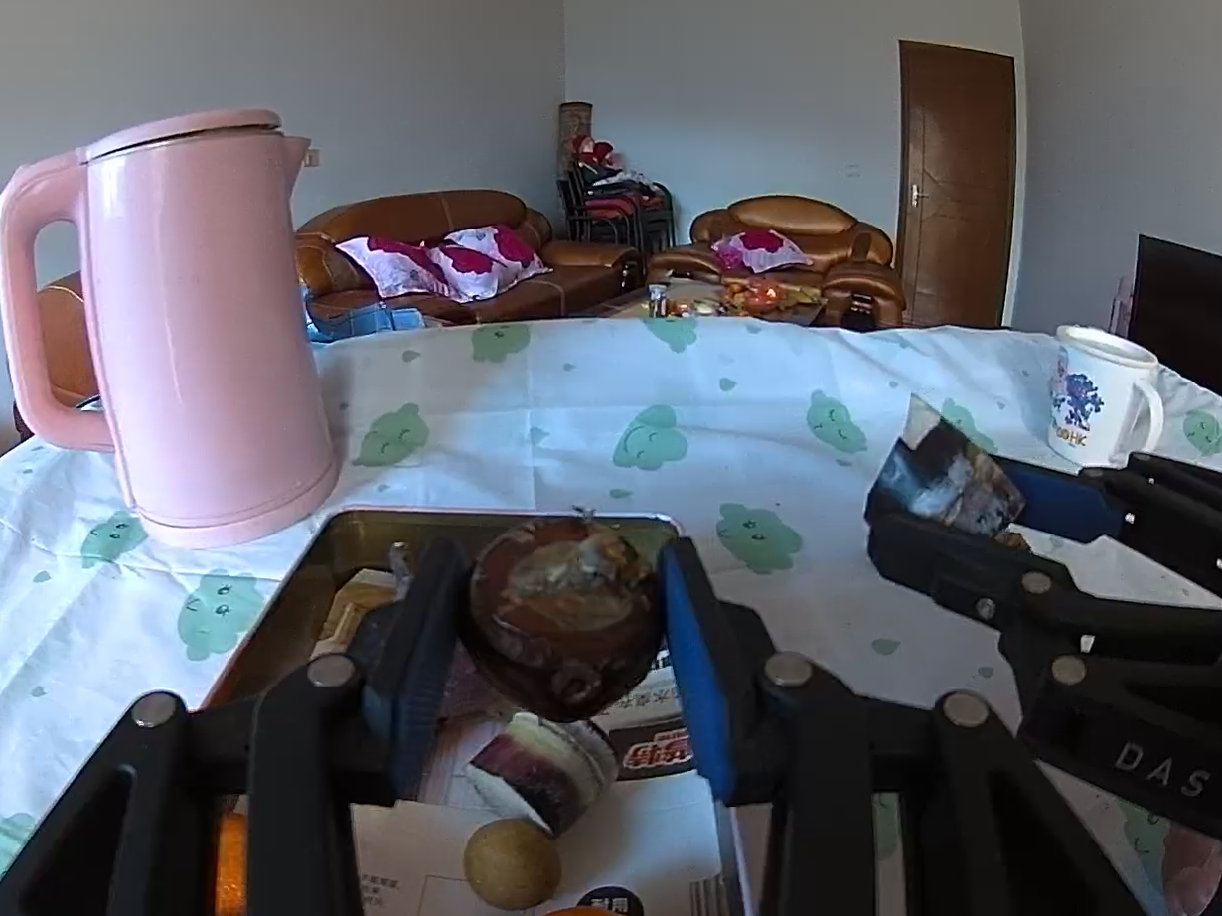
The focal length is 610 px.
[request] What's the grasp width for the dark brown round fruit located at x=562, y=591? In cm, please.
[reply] 3.4 centimeters.
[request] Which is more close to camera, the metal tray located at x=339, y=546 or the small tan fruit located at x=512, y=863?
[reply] The small tan fruit.
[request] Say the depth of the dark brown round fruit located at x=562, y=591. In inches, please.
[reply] 3.9 inches.
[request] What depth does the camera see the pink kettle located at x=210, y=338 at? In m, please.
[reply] 0.272 meters.
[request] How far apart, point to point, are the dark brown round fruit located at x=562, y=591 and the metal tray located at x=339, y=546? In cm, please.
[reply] 17.7 centimeters.
